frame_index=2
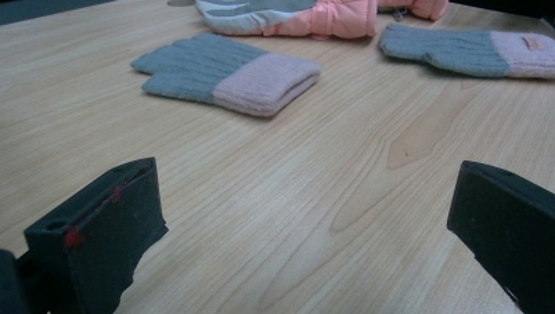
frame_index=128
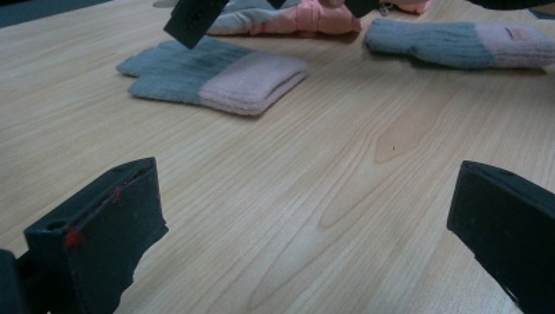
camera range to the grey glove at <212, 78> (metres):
0.234
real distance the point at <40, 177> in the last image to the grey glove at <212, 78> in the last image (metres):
0.130
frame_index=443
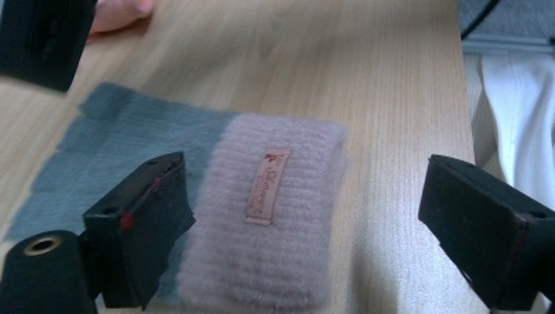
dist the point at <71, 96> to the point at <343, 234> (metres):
0.206
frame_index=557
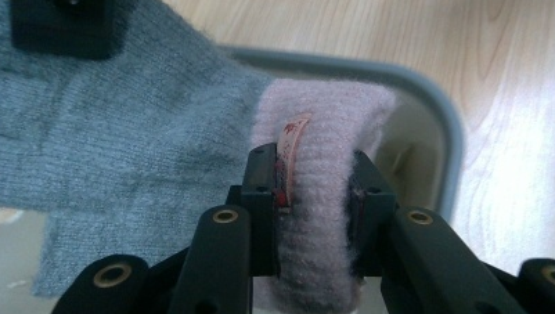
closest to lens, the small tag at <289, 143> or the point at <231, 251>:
point at <231, 251>
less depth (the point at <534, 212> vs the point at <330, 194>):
point at <330, 194>
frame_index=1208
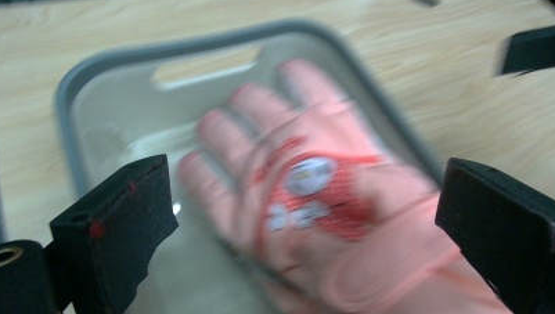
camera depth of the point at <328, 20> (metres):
0.388
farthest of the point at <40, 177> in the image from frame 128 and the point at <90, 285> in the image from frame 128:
point at <40, 177> in the image from frame 128
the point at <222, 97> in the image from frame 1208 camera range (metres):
0.260
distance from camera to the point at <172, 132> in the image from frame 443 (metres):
0.175
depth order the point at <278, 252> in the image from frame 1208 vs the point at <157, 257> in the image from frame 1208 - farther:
point at <157, 257> in the image from frame 1208
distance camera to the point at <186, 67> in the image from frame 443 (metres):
0.211
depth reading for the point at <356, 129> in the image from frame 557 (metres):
0.099
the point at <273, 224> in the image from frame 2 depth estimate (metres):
0.150
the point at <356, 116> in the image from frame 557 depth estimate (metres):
0.101
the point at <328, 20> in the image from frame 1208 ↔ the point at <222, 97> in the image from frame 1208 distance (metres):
0.212
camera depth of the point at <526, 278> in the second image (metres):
0.066
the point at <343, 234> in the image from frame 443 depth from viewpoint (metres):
0.135
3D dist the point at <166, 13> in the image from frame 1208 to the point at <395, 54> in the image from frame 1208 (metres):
0.278
